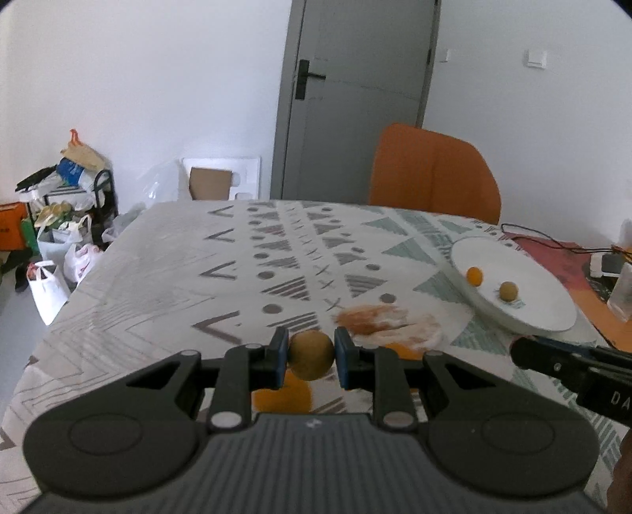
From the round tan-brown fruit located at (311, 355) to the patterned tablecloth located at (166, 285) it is 22 centimeters.
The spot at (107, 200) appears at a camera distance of 143 centimeters.
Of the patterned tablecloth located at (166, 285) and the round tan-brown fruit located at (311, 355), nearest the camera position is the round tan-brown fruit.
